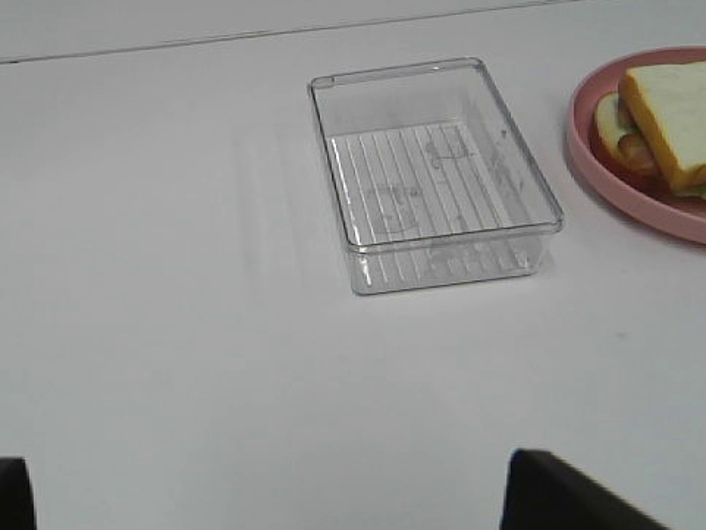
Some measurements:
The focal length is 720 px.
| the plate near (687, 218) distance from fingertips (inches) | 17.6 |
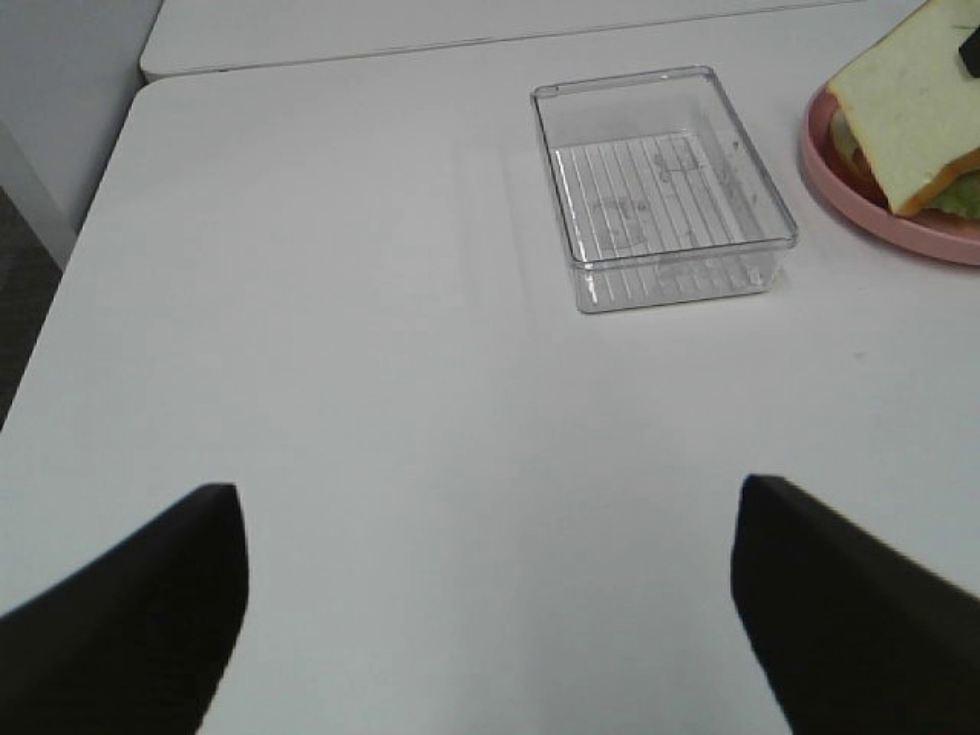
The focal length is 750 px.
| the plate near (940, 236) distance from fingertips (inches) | 17.7 |
